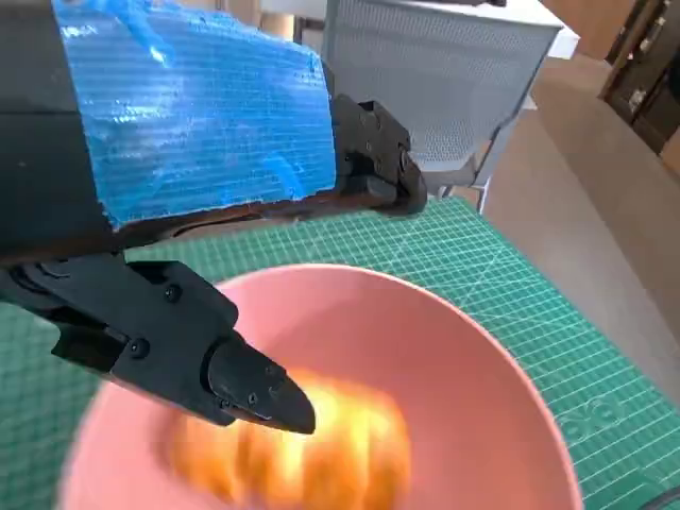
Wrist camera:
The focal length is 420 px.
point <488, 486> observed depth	0.20 metres
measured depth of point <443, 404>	0.24 metres
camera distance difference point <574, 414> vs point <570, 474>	0.13 metres
